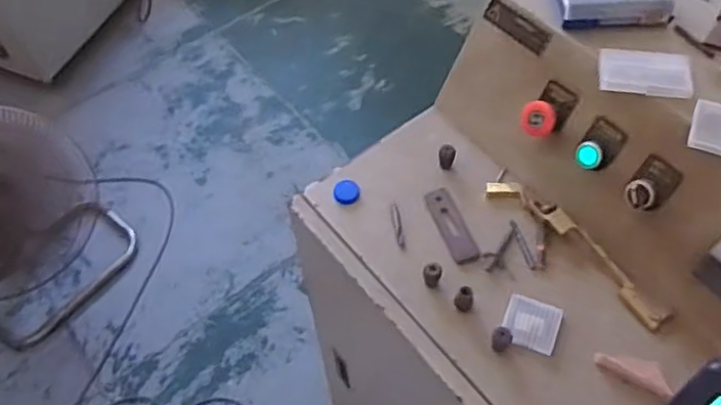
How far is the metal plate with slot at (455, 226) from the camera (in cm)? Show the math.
Edges: (434, 190), (470, 262)
Physical span ≈ 9.2 cm
Span in pixels = √((470 - 434)² + (262 - 190)²) = 80 px
Focal length ≈ 650 px
Distance from the camera = focal length × physical span / span in pixels = 650 × 9.2 / 80 = 74.7 cm
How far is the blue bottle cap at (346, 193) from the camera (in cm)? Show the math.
Edges: (333, 192), (360, 192)
Physical span ≈ 3.2 cm
Span in pixels = 360 - 333 = 27 px
Distance from the camera = focal length × physical span / span in pixels = 650 × 3.2 / 27 = 77.0 cm
